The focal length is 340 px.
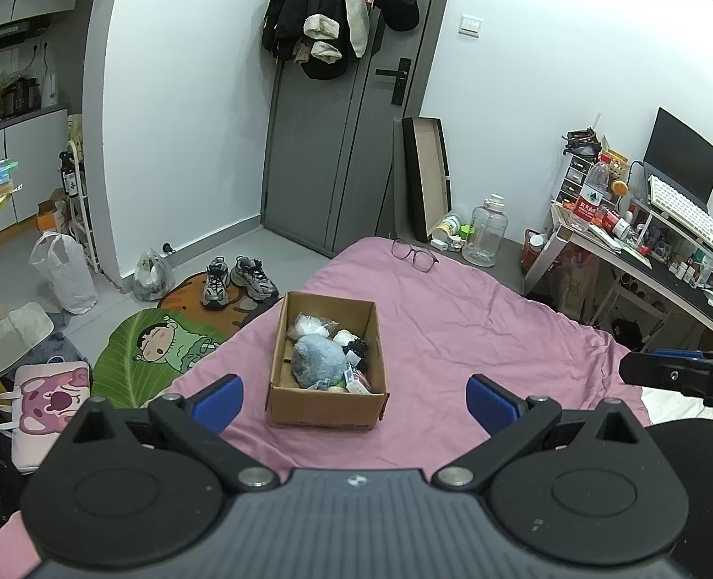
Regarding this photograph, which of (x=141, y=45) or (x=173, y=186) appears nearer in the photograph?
(x=141, y=45)

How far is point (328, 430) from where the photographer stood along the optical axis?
0.474 m

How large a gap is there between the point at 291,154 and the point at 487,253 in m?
1.137

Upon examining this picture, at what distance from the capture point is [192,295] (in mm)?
1318

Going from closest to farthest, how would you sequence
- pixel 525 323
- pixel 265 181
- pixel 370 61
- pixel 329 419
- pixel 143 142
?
pixel 329 419, pixel 525 323, pixel 143 142, pixel 370 61, pixel 265 181

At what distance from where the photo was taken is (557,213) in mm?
854

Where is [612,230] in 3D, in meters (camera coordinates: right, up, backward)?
(0.826, 0.195, -0.861)

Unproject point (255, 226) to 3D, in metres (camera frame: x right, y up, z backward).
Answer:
(-0.587, 0.370, -1.908)

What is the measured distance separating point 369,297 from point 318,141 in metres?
1.109

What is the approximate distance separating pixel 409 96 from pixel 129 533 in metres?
1.495

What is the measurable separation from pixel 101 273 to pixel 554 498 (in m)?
1.759

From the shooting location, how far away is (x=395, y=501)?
52 mm

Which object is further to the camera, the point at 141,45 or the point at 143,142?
the point at 143,142

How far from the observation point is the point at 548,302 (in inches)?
49.44

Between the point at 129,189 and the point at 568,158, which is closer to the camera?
the point at 568,158

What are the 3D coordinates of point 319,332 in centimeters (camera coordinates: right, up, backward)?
(-6.1, -7.2, -55.8)

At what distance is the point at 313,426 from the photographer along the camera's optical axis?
0.474m

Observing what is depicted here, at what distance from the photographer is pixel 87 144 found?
932 mm

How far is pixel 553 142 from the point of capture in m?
1.042

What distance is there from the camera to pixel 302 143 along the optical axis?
1.594m

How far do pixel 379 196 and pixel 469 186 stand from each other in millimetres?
417

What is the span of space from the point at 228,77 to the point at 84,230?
3.181 feet

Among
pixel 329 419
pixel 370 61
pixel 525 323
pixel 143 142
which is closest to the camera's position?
pixel 329 419
